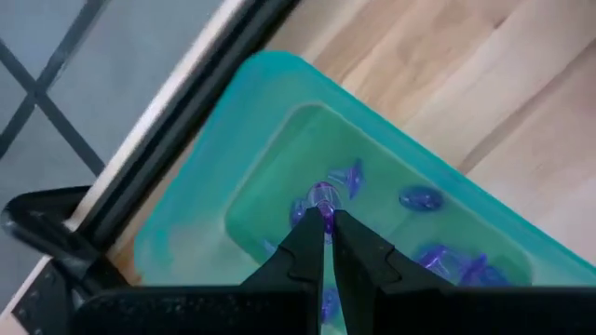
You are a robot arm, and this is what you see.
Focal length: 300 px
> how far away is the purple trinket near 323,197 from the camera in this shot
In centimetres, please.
18.6 cm
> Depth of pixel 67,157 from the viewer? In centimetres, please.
130.6 cm
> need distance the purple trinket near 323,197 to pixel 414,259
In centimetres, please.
6.4 cm
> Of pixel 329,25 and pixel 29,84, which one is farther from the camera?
Pixel 29,84
